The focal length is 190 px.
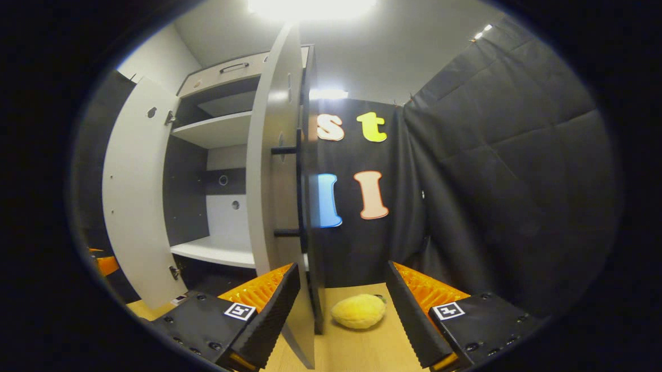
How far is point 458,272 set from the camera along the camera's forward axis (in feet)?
2.061

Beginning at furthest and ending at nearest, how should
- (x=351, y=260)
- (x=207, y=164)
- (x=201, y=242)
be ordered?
(x=351, y=260), (x=207, y=164), (x=201, y=242)

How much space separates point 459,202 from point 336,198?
620mm

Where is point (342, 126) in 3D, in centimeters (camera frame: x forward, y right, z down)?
(101.8, 6.2, -40.4)

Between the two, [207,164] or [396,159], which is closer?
[207,164]

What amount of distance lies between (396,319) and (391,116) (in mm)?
1315

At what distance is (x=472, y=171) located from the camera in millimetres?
592

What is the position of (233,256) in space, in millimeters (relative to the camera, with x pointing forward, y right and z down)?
(420, -279, 224)

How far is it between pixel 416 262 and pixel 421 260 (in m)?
0.034

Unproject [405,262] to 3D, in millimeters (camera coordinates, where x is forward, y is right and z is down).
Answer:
(919, 442, 518)

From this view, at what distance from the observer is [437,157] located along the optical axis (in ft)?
2.710

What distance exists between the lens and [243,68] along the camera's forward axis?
0.405 m

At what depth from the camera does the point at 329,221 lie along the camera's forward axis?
2.731 feet

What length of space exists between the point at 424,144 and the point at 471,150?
37.4cm

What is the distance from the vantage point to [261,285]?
0.103 metres

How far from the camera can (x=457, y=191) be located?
704 millimetres

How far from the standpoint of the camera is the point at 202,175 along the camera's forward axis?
58.8 centimetres

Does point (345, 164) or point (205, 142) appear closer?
point (205, 142)

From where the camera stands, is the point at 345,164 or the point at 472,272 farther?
the point at 345,164

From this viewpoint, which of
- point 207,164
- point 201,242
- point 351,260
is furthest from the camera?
point 351,260

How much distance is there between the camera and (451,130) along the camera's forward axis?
2.271 feet

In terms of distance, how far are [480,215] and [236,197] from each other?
101.3 cm

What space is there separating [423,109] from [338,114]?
531 mm
